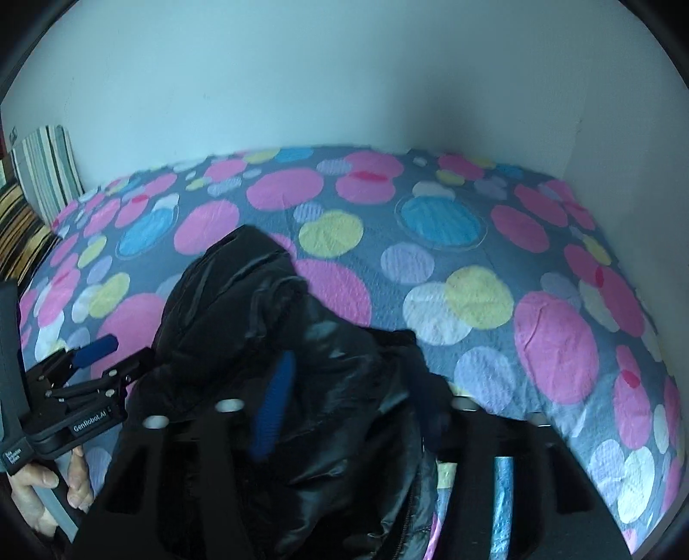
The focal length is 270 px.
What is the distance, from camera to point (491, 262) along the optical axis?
1.170ft

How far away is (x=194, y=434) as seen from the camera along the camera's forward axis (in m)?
0.055

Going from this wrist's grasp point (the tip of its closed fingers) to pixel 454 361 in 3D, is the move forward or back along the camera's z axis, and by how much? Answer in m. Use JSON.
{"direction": "forward", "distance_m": 0.132}

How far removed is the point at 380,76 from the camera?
0.489 m

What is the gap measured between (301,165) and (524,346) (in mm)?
551

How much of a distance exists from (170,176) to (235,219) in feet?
1.268

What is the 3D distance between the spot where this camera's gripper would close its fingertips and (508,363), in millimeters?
223

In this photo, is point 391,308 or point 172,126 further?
point 172,126

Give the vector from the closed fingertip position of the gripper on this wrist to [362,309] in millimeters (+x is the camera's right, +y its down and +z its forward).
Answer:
(15, -12, 180)

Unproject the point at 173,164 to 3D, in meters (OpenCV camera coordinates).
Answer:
(-0.555, -0.392, 0.635)

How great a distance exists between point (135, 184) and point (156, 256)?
0.467m

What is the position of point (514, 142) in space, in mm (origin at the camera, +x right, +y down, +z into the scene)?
(480, -422, 570)

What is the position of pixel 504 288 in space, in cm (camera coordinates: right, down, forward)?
(21.7, 0.0, 32.4)

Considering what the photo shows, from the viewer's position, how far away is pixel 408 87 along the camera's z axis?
50.5 cm

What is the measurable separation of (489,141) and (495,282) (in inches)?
20.25

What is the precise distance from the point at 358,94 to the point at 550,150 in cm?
60.2

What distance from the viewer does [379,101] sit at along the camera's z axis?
1.772 feet

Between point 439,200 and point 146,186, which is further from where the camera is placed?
point 146,186

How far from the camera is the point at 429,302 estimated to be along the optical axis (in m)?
0.314

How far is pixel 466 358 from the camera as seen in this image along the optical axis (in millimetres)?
262

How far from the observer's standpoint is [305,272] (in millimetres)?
350

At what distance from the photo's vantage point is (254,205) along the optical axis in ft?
1.480

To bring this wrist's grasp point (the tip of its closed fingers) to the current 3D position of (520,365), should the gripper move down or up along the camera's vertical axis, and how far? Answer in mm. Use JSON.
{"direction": "down", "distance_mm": 51}

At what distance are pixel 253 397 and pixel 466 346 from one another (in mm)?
257

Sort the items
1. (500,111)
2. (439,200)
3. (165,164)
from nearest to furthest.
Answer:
1. (439,200)
2. (500,111)
3. (165,164)

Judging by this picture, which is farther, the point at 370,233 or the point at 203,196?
the point at 203,196

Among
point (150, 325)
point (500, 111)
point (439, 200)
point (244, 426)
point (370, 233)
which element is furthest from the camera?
point (500, 111)
